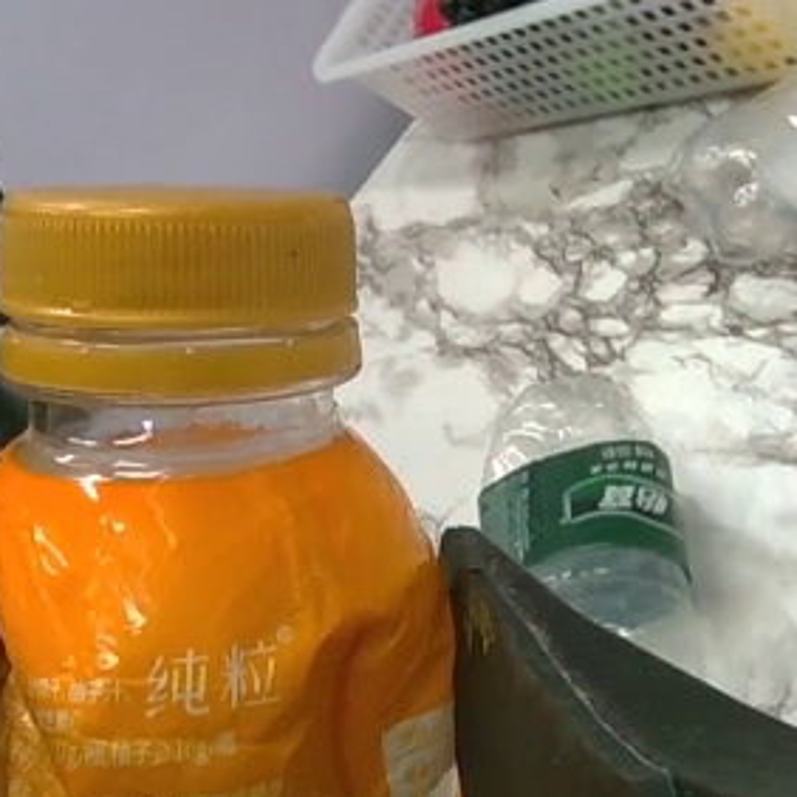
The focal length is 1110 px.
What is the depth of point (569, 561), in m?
0.392
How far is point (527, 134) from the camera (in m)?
0.699
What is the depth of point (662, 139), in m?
0.597
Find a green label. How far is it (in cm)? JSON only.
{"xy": [597, 493], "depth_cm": 40.8}
